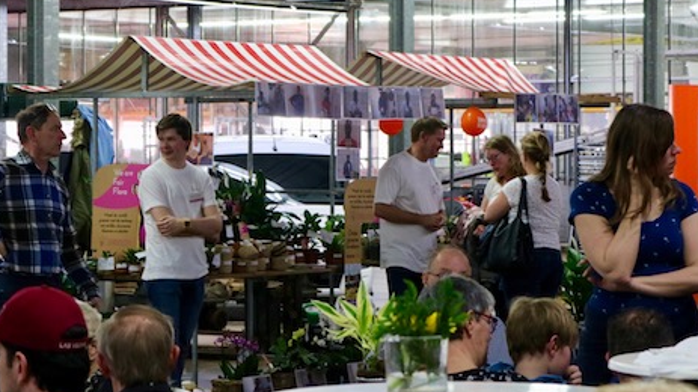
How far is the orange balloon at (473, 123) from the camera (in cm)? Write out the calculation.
Edge pixels: (474, 106), (474, 137)
Actual size ≈ 25.6 cm
Size in pixels = 137 - 106 = 31 px
Focal length ≈ 1610 px
Distance = focal length * actual size / size in pixels = 1610 * 25.6 / 31 = 1329.5 cm
